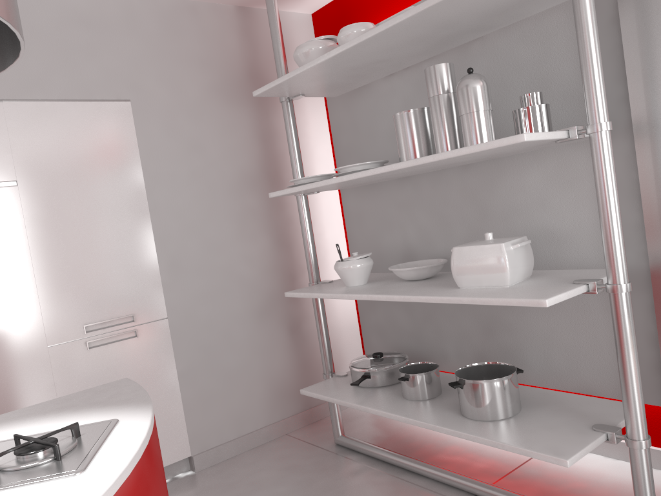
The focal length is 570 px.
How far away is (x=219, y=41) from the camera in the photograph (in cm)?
335

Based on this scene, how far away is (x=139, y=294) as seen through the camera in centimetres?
300

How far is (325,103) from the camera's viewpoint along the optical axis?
3.81 m

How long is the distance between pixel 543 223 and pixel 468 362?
32.0 inches

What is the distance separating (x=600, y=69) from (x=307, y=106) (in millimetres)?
2215

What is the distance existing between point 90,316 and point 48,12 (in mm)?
1502

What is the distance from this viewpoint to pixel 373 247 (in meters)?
3.20

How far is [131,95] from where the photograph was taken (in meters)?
3.02

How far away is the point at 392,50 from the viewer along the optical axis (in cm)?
240

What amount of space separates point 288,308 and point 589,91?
224cm

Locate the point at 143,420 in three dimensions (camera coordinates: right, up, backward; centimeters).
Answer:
(-43, -39, -131)

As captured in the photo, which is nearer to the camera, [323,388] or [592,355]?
[592,355]

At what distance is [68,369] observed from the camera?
2.77m

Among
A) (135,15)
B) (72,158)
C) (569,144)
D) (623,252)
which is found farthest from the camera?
(135,15)

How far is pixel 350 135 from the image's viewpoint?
10.5 feet

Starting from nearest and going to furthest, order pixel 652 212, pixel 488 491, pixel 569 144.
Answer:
pixel 652 212
pixel 569 144
pixel 488 491

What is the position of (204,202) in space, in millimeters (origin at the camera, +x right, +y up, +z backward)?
(-713, 258, -3249)

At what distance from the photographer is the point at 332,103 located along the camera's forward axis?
3.29 m

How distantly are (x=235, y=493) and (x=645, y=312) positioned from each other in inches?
79.3

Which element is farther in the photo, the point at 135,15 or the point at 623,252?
the point at 135,15

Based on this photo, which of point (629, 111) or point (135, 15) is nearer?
point (629, 111)

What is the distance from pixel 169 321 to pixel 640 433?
7.39 feet

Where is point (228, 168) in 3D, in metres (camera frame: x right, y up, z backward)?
(-0.60, 0.46, -3.35)
